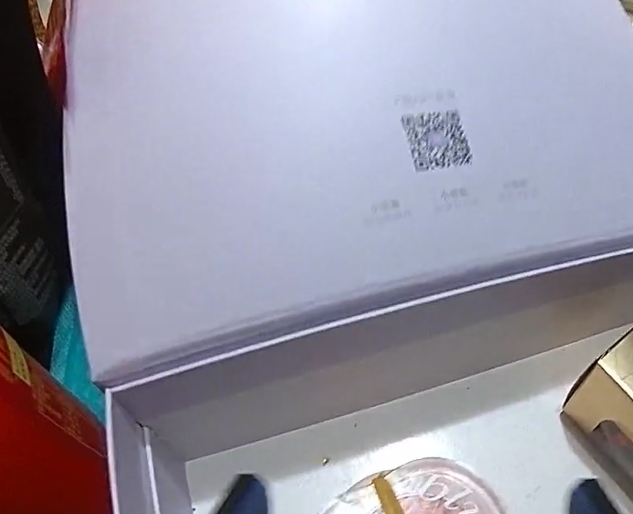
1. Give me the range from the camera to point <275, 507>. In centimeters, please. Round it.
About 14 cm.
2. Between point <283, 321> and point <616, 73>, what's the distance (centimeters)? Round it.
About 15 cm.
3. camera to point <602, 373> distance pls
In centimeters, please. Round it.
About 13 cm.
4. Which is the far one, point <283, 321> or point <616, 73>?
Point <616, 73>.
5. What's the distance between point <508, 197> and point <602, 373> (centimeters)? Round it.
About 6 cm.
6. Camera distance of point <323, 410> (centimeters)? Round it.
About 16 cm.
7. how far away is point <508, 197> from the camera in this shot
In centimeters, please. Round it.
About 14 cm.
